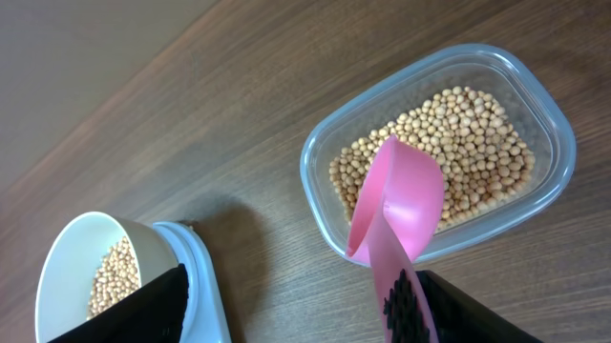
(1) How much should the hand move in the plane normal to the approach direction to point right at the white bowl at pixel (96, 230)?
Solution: 8.9 in left, 5.0 in down
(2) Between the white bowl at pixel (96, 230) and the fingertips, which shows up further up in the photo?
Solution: the white bowl at pixel (96, 230)
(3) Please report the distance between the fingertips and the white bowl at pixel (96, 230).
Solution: 12.9 in
